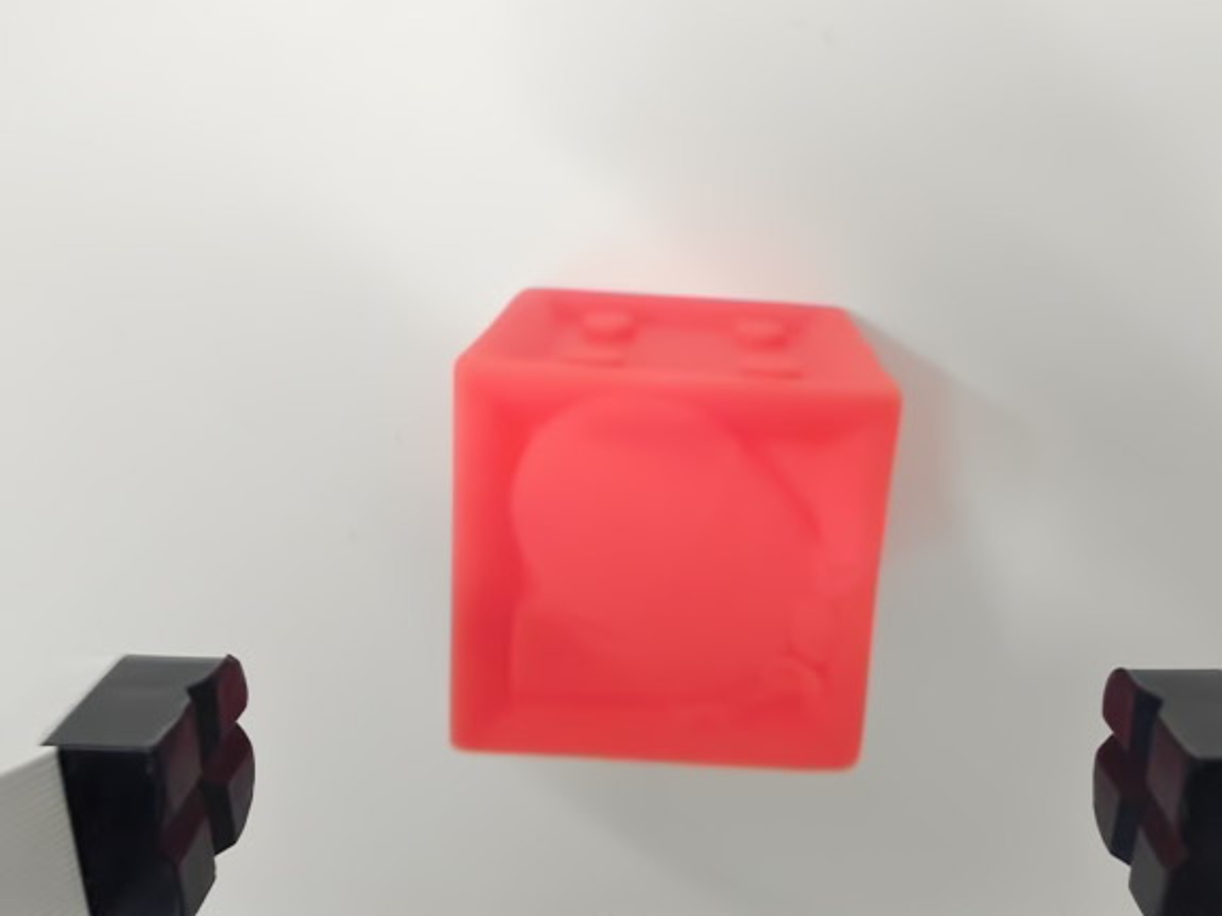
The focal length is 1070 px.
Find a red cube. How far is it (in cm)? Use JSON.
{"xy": [672, 475], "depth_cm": 13.3}
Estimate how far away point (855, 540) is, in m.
0.135
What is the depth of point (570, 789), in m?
0.204
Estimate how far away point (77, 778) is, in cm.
8.9
